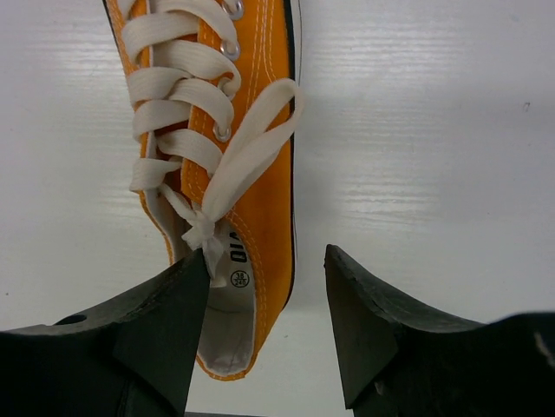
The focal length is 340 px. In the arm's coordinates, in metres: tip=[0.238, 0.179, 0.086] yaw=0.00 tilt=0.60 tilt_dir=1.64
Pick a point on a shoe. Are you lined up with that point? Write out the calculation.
Shoe: pixel (209, 64)
Where the gripper would land if it went straight down: (269, 246)
Error right in the image ≈ -0.020 m
Error up in the image ≈ 0.077 m
Image right, in the arm's axes = (cos(yaw), sin(yaw)) = (cos(0.00), sin(0.00)) = (1.000, 0.000)
Image up, in the arm's axes = (-sin(yaw), cos(yaw)) = (0.000, 1.000)
Move = error right × image right + error up × image up = -0.020 × (1.000, 0.000) + 0.077 × (0.000, 1.000) = (-0.020, 0.077) m
Target = tip + move = (0.238, 0.179) + (-0.020, 0.077) = (0.218, 0.256) m
Distance to move = √((-0.020)² + 0.077²) = 0.080 m
Lined up (within 0.02 m)? 0.080 ≥ 0.02, so no
